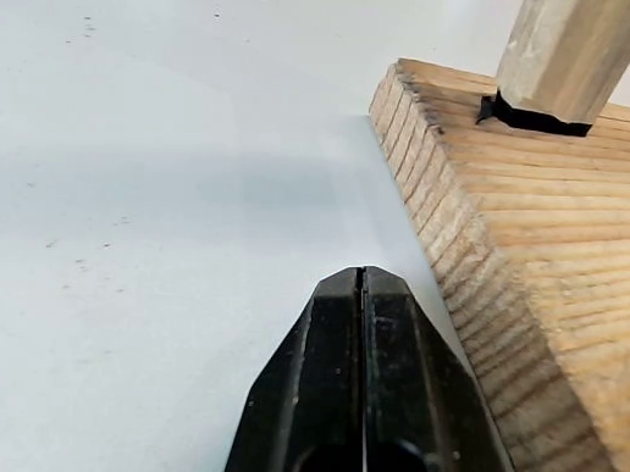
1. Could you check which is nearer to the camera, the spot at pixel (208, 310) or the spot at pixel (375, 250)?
the spot at pixel (208, 310)
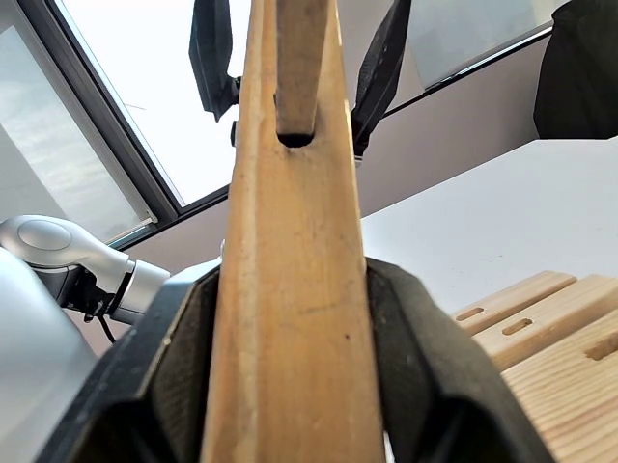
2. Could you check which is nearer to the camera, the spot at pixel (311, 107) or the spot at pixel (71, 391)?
the spot at pixel (311, 107)
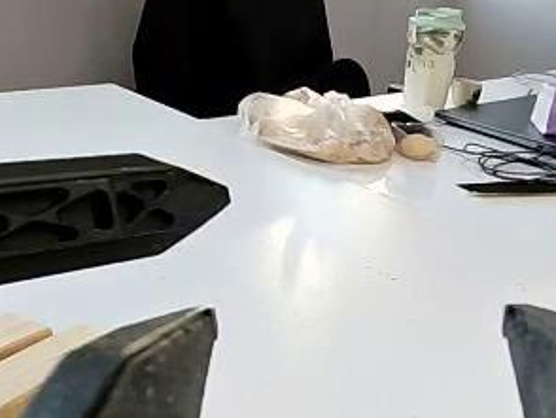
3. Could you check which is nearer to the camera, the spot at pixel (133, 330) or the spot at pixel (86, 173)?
the spot at pixel (133, 330)
